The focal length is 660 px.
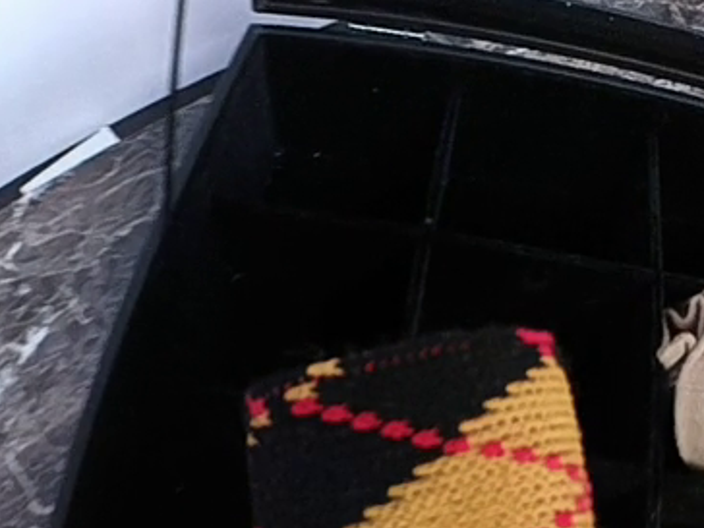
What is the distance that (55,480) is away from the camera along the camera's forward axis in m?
0.245

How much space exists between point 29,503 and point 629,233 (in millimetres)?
274

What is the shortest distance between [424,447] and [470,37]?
0.224 metres

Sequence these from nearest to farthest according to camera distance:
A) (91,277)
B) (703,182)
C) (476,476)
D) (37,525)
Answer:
1. (476,476)
2. (37,525)
3. (703,182)
4. (91,277)

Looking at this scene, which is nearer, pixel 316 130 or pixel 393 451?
pixel 393 451

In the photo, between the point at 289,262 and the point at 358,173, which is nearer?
the point at 289,262

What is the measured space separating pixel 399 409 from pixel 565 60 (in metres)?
0.224

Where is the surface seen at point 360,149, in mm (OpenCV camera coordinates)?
(4, -54, 310)

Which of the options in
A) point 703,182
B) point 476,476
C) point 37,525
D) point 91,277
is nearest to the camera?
point 476,476

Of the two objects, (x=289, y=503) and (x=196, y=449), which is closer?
(x=289, y=503)

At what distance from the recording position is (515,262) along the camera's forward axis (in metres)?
0.234

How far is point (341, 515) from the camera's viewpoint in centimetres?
7.2

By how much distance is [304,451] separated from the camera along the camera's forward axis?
0.074m

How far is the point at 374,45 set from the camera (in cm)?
26.6

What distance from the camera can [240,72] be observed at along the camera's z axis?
25.8 cm

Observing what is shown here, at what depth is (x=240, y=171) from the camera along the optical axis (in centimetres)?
27.5

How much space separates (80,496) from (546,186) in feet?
0.758

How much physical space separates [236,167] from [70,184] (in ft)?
0.374

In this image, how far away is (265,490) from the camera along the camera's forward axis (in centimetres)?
7.4

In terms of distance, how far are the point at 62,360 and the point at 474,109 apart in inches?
8.21

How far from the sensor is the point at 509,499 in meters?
0.070

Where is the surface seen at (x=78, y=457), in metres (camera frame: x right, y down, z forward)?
(-0.079, 0.053, 0.173)

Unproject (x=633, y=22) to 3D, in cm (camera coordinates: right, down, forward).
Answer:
(11.3, -10.3, 24.7)
